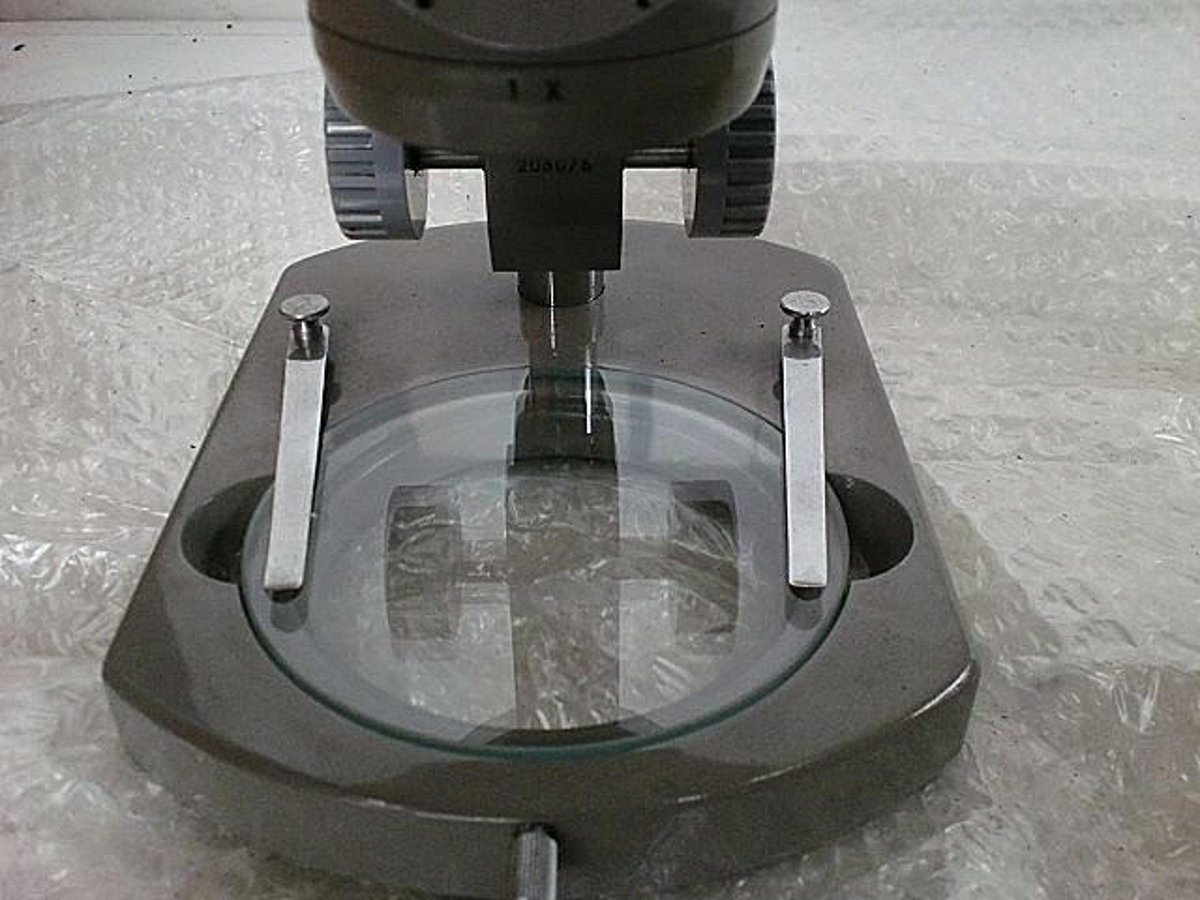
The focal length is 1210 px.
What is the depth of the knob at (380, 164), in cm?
22.8
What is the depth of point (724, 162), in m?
0.222
